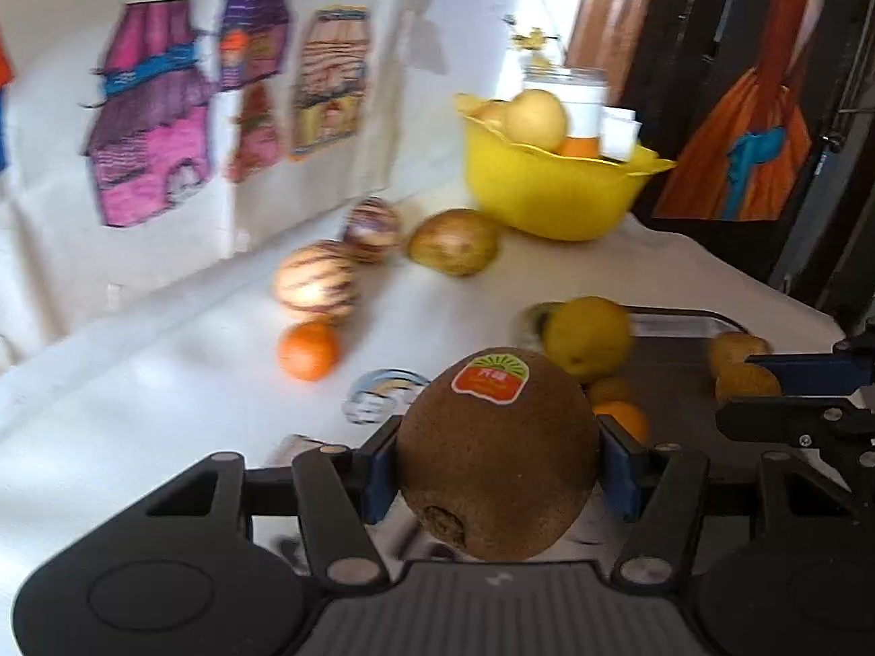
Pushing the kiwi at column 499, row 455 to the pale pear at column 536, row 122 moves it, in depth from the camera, farther
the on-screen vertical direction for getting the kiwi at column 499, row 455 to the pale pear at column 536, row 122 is up
